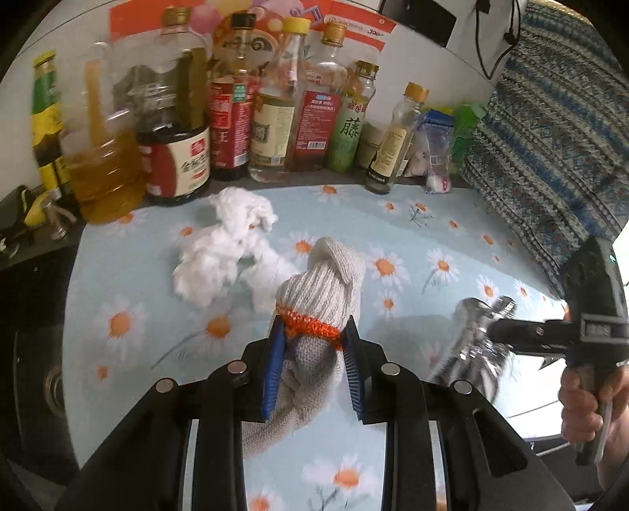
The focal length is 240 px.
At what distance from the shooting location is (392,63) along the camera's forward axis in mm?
308

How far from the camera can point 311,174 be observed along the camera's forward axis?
39.0cm

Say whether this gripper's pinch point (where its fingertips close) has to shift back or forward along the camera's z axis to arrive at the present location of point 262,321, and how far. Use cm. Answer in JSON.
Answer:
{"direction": "forward", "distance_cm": 8.7}

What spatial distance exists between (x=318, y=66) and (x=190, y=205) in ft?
0.869

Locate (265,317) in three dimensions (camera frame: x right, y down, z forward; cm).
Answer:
(-4.8, 5.1, 22.1)

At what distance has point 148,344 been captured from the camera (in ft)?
0.569

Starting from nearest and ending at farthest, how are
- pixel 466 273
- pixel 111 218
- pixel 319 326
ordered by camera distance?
1. pixel 319 326
2. pixel 111 218
3. pixel 466 273

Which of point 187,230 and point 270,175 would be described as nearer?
point 187,230

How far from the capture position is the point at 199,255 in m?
0.188

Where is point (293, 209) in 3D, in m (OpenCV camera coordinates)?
(-0.031, -0.072, 0.323)

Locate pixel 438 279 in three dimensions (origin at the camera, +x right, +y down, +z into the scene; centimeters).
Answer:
(16.8, 2.2, 30.4)

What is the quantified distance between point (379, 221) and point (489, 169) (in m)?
0.459

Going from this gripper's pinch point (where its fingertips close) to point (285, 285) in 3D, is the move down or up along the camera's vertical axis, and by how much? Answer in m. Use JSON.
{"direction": "up", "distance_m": 0.023}

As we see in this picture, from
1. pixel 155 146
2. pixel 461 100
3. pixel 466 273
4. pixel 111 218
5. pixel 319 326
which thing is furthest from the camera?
pixel 461 100

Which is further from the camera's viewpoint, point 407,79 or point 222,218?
point 407,79

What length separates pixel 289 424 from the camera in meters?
0.106

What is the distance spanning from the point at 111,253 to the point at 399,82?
0.535 m

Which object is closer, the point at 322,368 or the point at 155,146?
the point at 322,368

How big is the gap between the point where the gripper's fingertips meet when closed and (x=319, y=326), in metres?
0.023

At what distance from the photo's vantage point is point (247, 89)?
9.28 inches

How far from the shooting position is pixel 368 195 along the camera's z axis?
387 mm

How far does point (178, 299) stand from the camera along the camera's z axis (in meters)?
0.208

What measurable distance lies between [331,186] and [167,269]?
0.273 m

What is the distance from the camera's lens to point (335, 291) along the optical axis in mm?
118

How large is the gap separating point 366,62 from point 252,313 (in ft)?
1.243

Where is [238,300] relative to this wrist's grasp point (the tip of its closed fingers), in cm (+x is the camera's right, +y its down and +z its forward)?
(-7.5, 0.2, 9.5)

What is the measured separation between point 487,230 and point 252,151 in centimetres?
49.6
